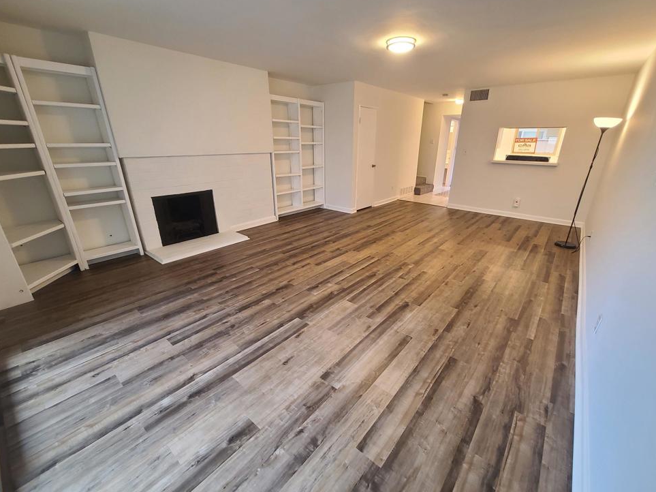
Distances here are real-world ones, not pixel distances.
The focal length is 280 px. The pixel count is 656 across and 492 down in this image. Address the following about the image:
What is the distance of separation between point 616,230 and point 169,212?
4967 millimetres

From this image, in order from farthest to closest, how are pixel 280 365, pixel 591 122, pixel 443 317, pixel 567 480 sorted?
pixel 591 122
pixel 443 317
pixel 280 365
pixel 567 480

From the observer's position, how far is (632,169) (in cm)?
236

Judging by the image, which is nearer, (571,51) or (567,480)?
(567,480)

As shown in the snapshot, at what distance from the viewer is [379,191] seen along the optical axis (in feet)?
21.9

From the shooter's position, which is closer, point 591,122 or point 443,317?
point 443,317

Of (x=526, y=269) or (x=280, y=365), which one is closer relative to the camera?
(x=280, y=365)

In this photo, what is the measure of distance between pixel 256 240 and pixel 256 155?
1.51 meters

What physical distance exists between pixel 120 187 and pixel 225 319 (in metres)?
2.39

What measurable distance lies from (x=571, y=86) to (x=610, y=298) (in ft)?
15.5

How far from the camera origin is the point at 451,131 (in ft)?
28.2

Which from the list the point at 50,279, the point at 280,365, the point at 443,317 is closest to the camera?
the point at 280,365

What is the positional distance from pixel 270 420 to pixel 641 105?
4.46m

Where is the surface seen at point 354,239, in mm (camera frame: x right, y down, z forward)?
(428, -97, 4411)

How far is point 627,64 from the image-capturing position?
11.9ft

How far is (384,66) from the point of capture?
13.5 feet

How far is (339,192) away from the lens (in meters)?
6.04

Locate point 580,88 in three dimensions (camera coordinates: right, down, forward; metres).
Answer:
(4.13, -2.57, 4.50)

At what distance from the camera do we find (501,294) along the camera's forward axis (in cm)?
279

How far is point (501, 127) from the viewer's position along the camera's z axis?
5333 mm

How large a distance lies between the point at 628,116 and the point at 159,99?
602cm

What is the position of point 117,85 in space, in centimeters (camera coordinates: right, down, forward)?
(-237, -180, 325)

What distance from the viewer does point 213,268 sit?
137 inches
